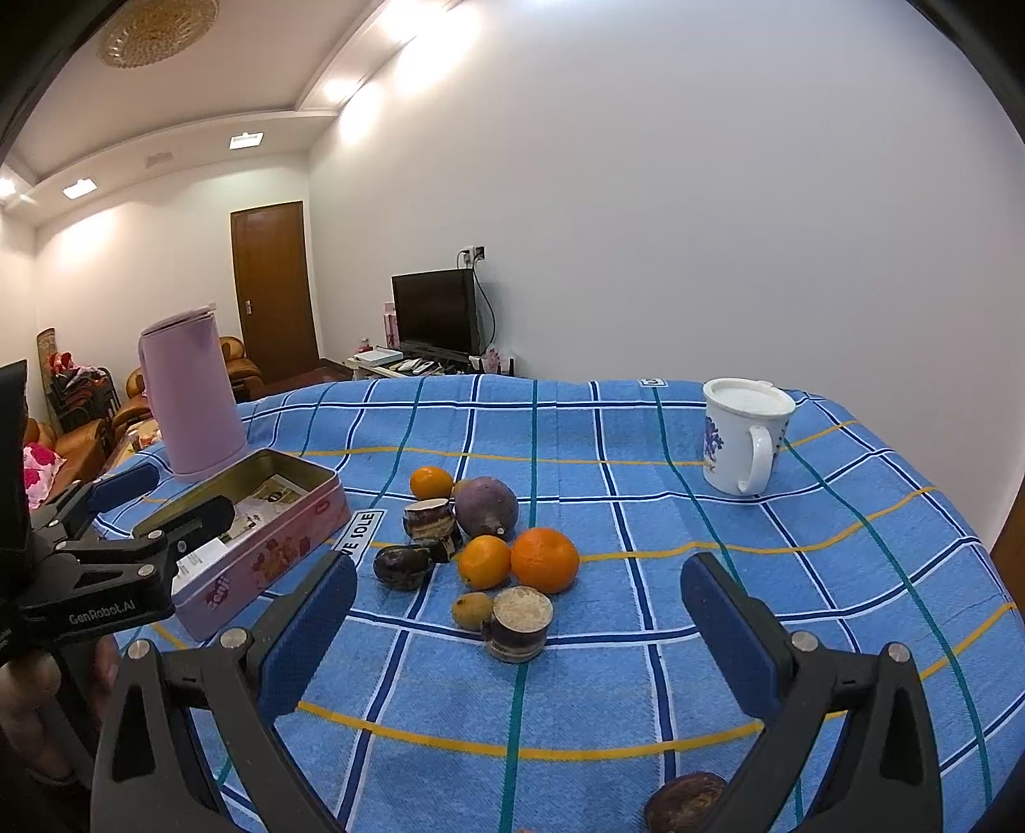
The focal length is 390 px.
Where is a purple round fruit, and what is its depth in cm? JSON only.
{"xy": [485, 504], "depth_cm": 29.8}
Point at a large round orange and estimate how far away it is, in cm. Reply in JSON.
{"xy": [546, 559], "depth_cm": 25.3}
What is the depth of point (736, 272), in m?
1.050
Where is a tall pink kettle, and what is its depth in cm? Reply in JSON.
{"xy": [190, 397], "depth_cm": 39.0}
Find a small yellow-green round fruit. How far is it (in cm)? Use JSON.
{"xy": [471, 609], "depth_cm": 22.8}
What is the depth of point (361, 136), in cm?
231.6
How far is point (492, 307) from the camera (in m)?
1.913
